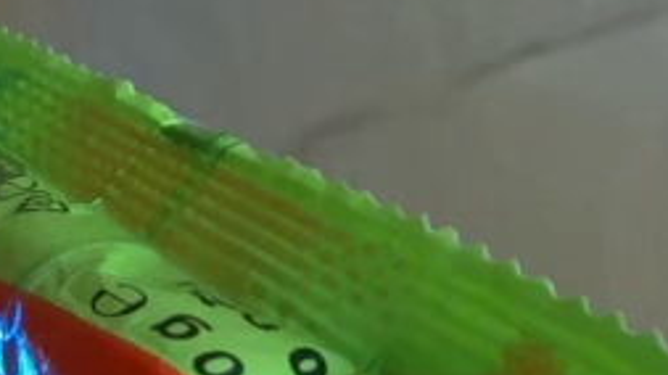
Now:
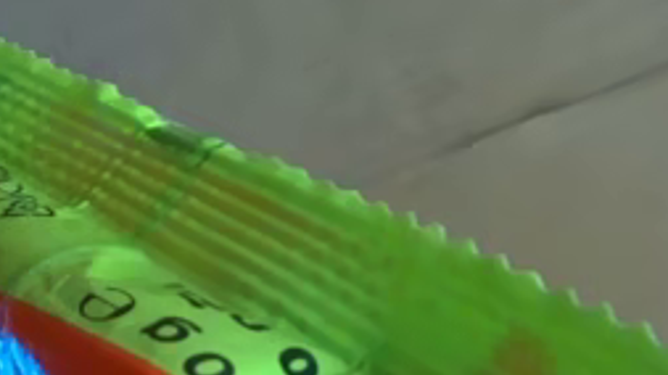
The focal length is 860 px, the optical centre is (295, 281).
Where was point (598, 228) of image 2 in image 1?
[570, 142]
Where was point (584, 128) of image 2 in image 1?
[564, 66]
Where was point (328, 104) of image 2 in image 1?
[376, 43]
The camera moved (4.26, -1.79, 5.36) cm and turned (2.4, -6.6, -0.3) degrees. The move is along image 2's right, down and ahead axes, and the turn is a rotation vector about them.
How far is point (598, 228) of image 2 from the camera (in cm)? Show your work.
In image 1: (570, 142)
Lens distortion: small
Corrected for the turn = (570, 142) rotated by (-2.4, 6.6, 0.3) degrees = (683, 175)
Shift in x = 683 - 598 = 85 px
Pixels from centre = 683 - 295 = 388 px
Depth = (focal length × move right - pixels from centre × move ahead) / shift = (860 × 4.26 - 388 × 5.36) / 85 = (3663.6 - 2079.68) / 85 = 1583.92 / 85 = 18.6 cm
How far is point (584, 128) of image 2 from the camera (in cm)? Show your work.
In image 1: (564, 66)
Lens distortion: small
Corrected for the turn = (564, 66) rotated by (-2.4, 6.6, 0.3) degrees = (675, 97)
Shift in x = 675 - 584 = 91 px
Pixels from centre = 675 - 295 = 380 px
Depth = (focal length × move right - pixels from centre × move ahead) / shift = (860 × 4.26 - 380 × 5.36) / 91 = (3663.6 - 2036.8) / 91 = 1626.8 / 91 = 17.9 cm
